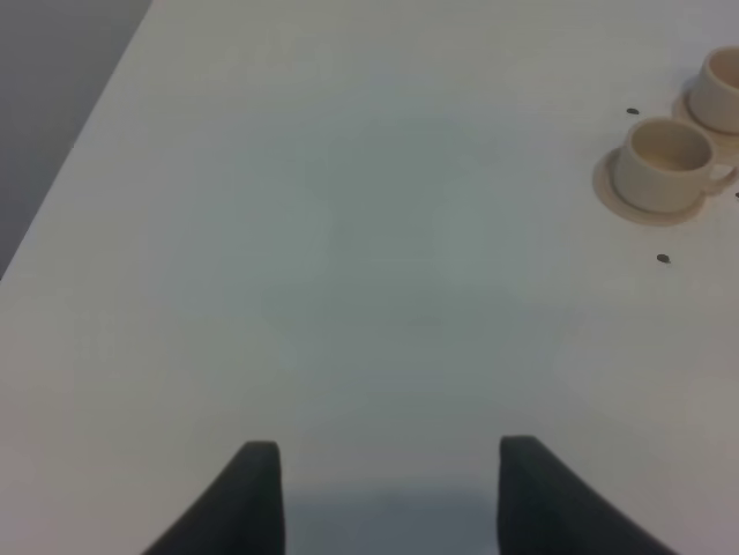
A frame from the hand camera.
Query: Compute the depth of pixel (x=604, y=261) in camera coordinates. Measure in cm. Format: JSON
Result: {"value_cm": 35.9}
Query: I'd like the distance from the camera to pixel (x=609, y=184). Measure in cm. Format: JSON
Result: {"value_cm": 39.1}
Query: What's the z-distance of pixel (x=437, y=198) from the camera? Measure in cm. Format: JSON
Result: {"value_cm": 39.0}
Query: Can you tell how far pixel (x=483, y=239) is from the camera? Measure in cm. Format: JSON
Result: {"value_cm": 37.0}
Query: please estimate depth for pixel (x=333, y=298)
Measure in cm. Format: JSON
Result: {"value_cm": 35.1}
